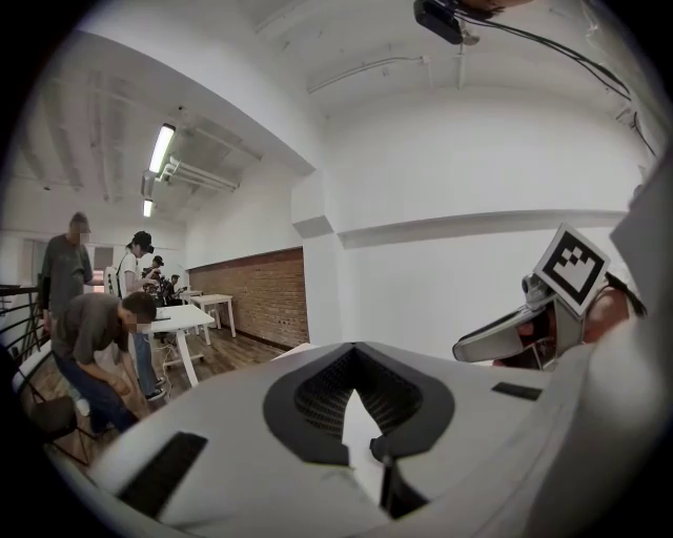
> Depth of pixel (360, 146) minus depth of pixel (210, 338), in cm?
-65 cm
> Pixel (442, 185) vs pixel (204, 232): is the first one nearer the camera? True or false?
true
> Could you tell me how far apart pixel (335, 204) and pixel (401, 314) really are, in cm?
119 cm
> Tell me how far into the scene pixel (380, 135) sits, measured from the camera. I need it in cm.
126 cm
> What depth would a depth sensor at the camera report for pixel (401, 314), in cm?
135 cm
